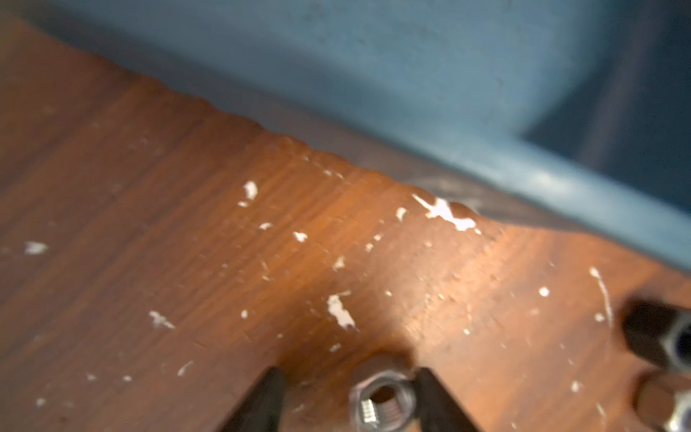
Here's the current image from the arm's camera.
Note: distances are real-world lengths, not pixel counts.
how far pixel (397, 35) from pixel (542, 118)
No need to be exact. 6 cm
How far away from the viewer does pixel (264, 280) sit? No need to be exact. 9 cm
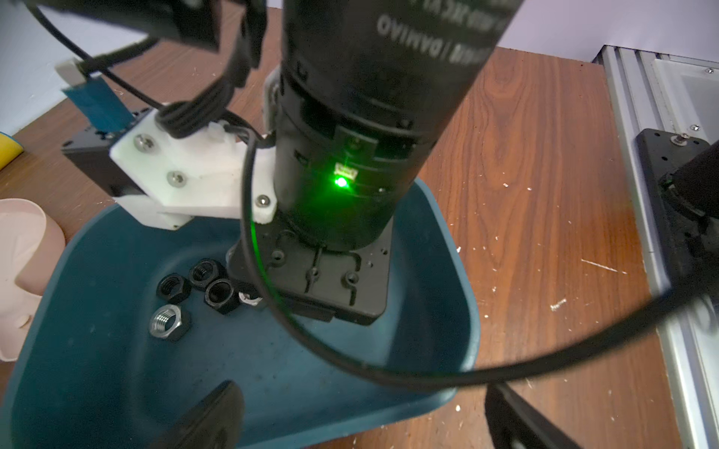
how far pixel (136, 272) from pixel (392, 412)
No need to be exact. 22 cm
How far away from the viewer does pixel (136, 272) sit? No need to be exact. 20 cm
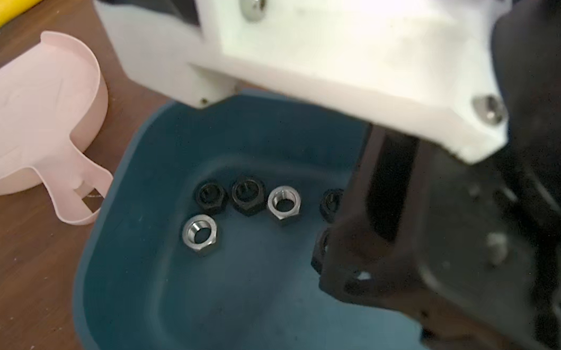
how far pixel (52, 89) from pixel (485, 177)
No need to be exact. 36 cm
How far away from the viewer does pixel (501, 256) sit? No need to be exact. 6 cm
